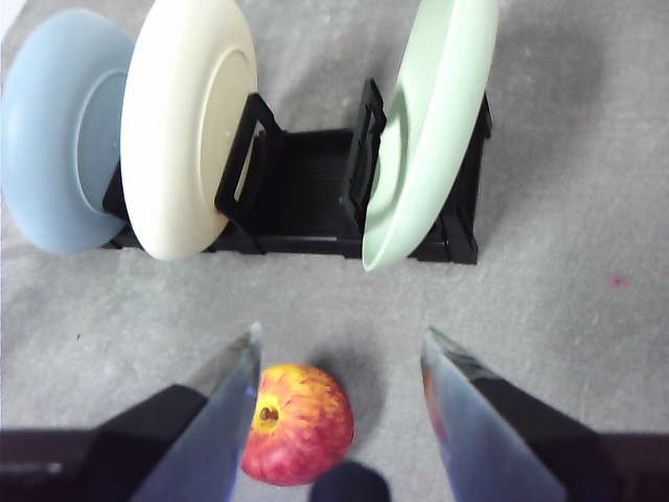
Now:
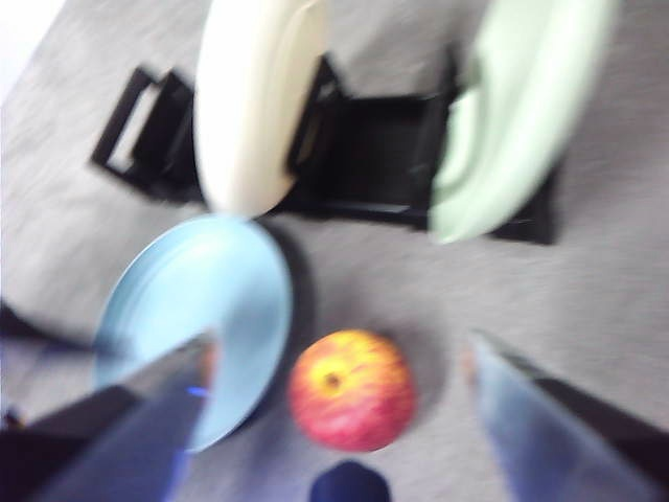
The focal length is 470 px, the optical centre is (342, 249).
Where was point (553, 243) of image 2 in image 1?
[474, 261]
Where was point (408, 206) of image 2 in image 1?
[340, 234]
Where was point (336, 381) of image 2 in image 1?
[271, 414]
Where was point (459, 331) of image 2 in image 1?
[393, 352]
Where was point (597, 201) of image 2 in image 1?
[510, 220]
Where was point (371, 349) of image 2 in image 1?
[304, 380]
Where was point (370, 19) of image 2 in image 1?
[298, 58]
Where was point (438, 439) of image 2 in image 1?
[378, 462]
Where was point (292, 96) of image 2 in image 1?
[216, 137]
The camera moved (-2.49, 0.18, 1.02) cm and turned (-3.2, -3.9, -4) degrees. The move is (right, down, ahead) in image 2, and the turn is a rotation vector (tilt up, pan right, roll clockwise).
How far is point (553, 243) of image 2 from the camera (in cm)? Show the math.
In image 1: (474, 261)
Lens distortion: small
With the camera's turn undone = (474, 261) rotated by (3.2, 3.9, 4) degrees = (509, 245)
Disparity in x = 509 - 553 = -44 px
Pixels from centre = 509 - 342 = 167 px
Depth = (focal length × move right - pixels from centre × move ahead) / disparity = (470 × (-2.49) - 167 × 1.02) / (-44) = (-1170.3 - 170.34) / (-44) = -1340.64 / (-44) = 30.5 cm
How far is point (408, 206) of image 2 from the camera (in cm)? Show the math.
In image 1: (340, 234)
Lens distortion: small
With the camera's turn undone = (340, 234) rotated by (3.2, 3.9, 4) degrees = (374, 209)
Disparity in x = 374 - 408 = -34 px
Pixels from centre = 374 - 342 = 32 px
Depth = (focal length × move right - pixels from centre × move ahead) / disparity = (470 × (-2.49) - 32 × 1.02) / (-34) = (-1170.3 - 32.64) / (-34) = -1202.94 / (-34) = 35.4 cm
